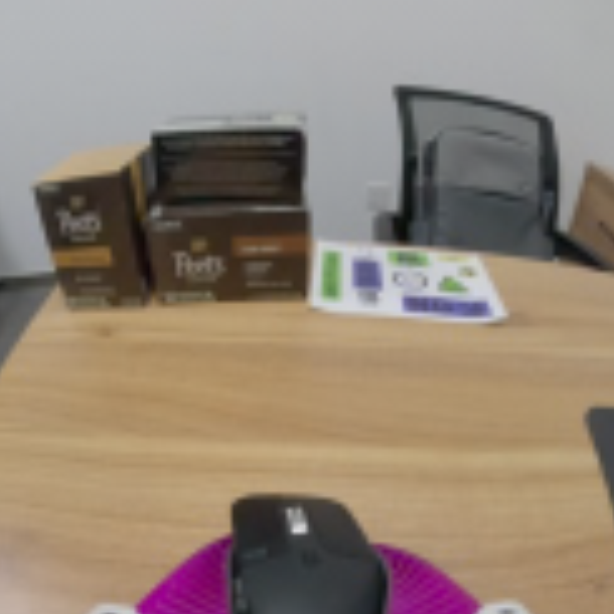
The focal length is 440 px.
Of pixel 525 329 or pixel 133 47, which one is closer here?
pixel 525 329

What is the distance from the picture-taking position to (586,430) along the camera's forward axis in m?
0.305

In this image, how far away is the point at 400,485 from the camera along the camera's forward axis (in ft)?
0.883

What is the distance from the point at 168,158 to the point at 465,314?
0.317 metres

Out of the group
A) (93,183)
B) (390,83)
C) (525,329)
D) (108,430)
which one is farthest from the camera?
(390,83)

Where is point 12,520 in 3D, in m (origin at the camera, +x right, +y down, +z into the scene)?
(-0.209, 0.138, 0.229)

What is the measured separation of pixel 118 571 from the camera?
0.211 m

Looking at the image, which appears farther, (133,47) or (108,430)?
(133,47)

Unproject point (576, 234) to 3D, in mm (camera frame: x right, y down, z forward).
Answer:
(879, -278, 1249)

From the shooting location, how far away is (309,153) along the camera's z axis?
1.543 m

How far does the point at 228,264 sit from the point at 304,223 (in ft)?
0.258

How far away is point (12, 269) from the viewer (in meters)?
1.767

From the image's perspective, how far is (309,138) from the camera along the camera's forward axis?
1509mm

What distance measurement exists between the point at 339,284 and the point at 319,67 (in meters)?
1.208

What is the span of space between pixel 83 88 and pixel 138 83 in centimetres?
23.0

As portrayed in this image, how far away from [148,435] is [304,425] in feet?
0.380

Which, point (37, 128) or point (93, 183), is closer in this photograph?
point (93, 183)

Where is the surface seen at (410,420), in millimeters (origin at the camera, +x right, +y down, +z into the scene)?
(77, 83, 315)

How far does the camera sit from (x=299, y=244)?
1.306ft

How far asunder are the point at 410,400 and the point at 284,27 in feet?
4.611

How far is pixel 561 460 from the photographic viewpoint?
0.282m

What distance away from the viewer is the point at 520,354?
37.9cm

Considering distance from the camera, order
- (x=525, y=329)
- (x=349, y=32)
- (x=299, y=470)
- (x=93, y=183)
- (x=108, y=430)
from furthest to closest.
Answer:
1. (x=349, y=32)
2. (x=525, y=329)
3. (x=93, y=183)
4. (x=108, y=430)
5. (x=299, y=470)
